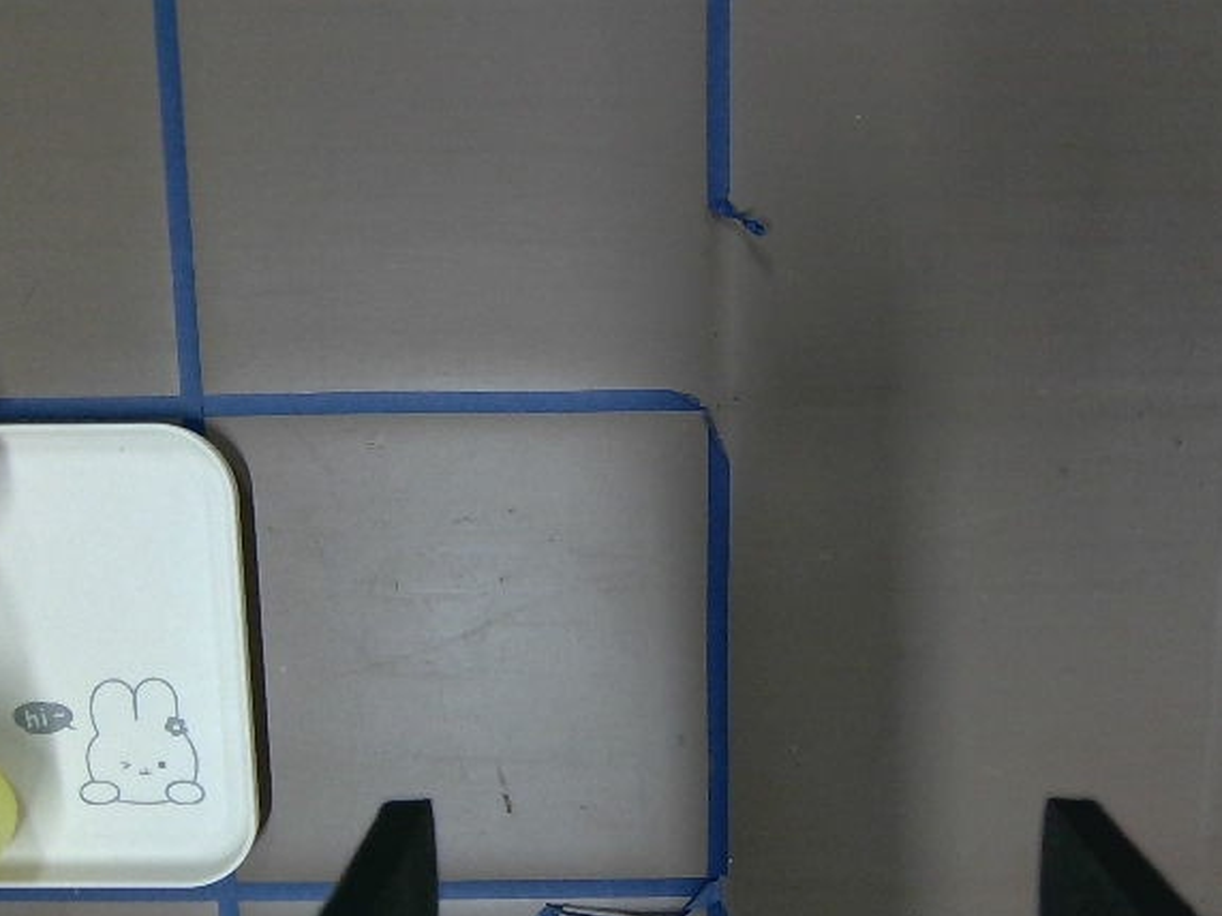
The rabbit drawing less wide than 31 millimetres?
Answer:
No.
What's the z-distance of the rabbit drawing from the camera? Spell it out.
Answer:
Four hundred seventy-seven millimetres.
